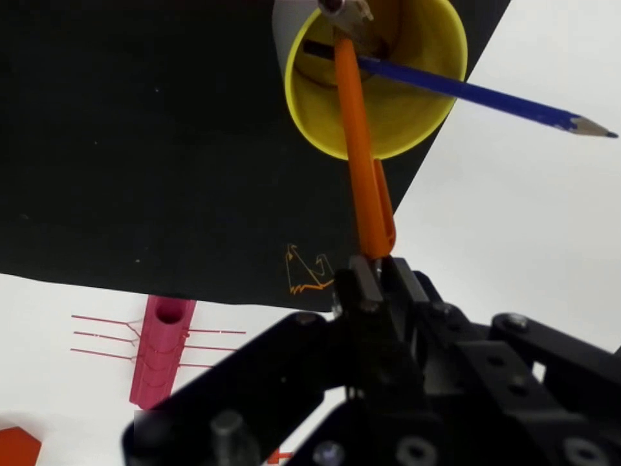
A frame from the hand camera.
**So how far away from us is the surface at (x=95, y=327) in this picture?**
Close to 0.42 m.

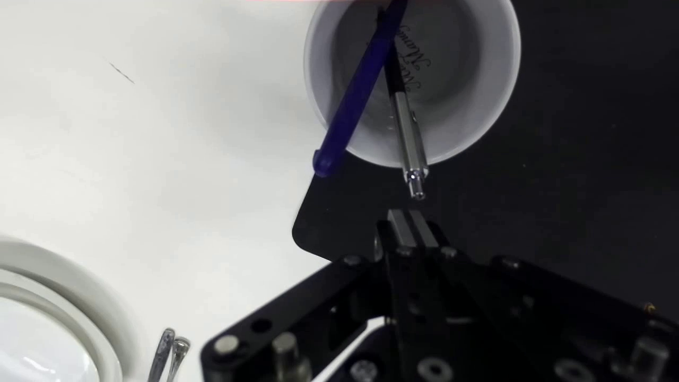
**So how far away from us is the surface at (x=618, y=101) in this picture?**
Close to 0.24 m.

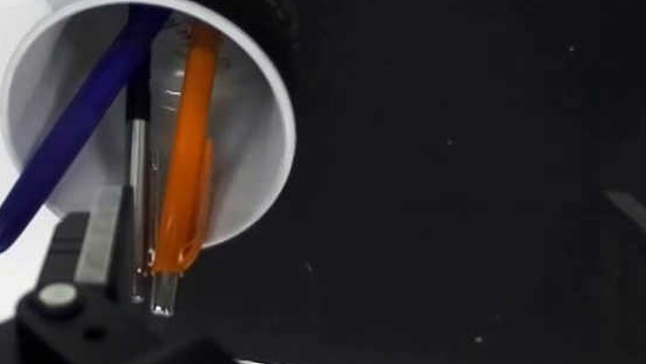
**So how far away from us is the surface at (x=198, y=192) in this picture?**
Close to 0.25 m.

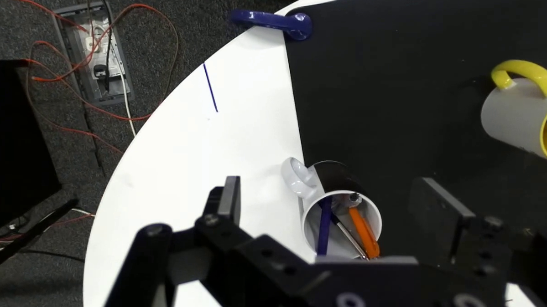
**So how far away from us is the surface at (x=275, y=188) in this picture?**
Close to 0.45 m.

